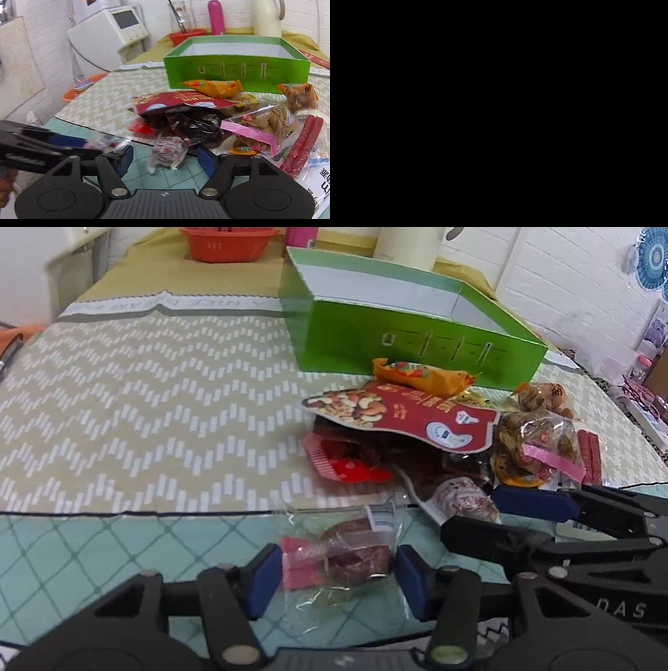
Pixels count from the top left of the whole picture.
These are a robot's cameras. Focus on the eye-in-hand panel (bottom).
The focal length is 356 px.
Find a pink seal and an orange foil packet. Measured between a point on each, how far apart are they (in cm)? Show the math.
Pink seal: at (559, 462), depth ≈ 23.1 cm
Orange foil packet: at (418, 373), depth ≈ 28.1 cm
Gap in the image plane ≈ 12.3 cm
Depth gap = 28.1 − 23.1 = 5.0 cm
Straight-line distance = √(gap in the image plane² + depth gap²) = √(12.3² + 5.0²) = 13.3 cm
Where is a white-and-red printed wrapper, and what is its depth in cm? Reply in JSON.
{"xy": [467, 499], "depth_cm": 20.0}
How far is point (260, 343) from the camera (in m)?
0.33
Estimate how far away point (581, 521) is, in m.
0.19
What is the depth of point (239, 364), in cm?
29.5
